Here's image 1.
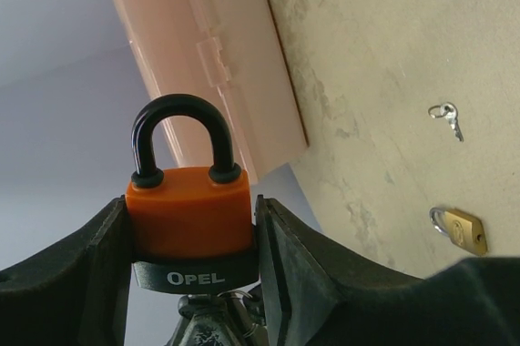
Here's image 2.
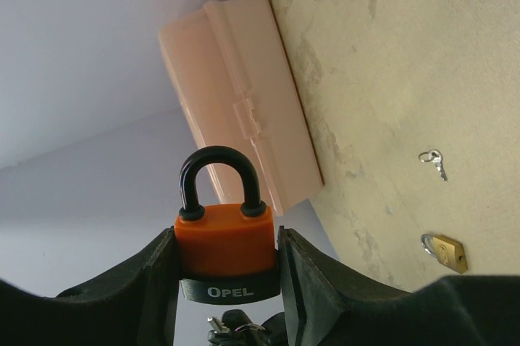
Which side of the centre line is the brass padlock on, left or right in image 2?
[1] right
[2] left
1
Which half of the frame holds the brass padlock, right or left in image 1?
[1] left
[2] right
2
